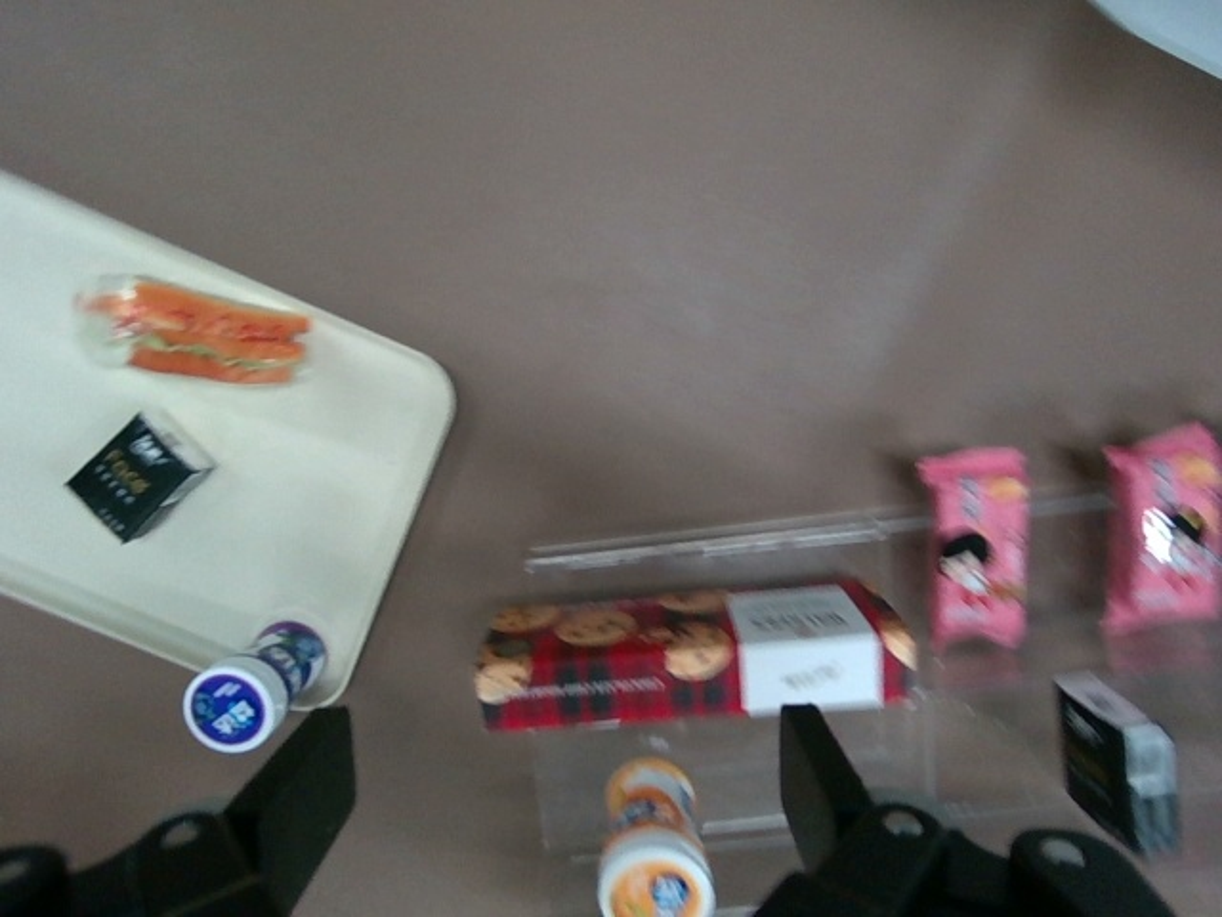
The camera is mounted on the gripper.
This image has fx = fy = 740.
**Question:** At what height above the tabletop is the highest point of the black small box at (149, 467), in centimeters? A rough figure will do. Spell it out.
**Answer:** Three centimetres

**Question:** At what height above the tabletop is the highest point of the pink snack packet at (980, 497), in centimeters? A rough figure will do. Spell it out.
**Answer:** Seven centimetres

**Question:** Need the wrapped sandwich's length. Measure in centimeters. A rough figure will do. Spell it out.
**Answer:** Fifteen centimetres

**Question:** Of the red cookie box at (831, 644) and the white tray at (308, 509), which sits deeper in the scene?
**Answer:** The white tray

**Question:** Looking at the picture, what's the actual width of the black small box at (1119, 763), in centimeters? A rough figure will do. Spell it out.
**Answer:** Six centimetres

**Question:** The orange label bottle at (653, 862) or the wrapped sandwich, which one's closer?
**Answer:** The orange label bottle

